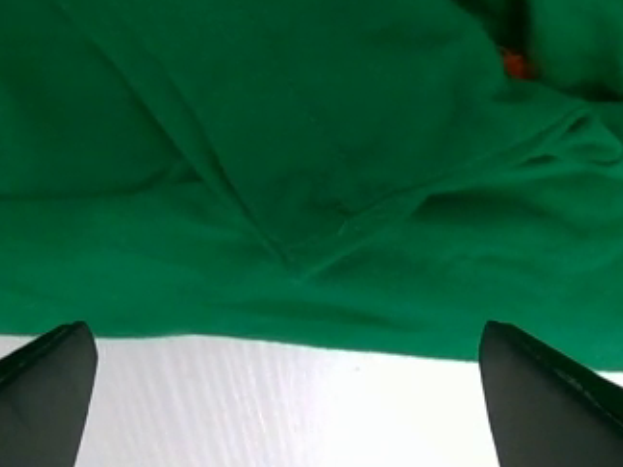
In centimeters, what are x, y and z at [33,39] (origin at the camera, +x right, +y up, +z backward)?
(-6.0, 4.2, -16.3)

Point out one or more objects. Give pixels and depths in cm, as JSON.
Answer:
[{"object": "green t-shirt", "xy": [154, 66], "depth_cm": 16.3}]

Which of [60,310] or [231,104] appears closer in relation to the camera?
[231,104]

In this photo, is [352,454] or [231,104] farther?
[352,454]

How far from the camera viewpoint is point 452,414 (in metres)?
0.23

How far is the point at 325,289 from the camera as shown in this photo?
0.18 meters

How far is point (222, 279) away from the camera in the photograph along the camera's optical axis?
17.5 centimetres

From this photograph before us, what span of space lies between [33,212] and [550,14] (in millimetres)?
120

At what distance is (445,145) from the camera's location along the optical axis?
147mm

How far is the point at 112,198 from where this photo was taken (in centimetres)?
16.7

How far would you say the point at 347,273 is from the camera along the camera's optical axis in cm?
17.9

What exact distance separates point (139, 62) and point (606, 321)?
0.417 feet

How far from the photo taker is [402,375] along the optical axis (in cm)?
22.4

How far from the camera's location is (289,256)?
15.9 cm

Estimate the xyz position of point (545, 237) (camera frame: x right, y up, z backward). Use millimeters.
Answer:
(54, -1, -175)

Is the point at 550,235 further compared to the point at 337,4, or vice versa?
the point at 550,235

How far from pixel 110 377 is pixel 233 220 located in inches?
3.40

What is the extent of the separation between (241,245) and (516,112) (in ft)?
0.21
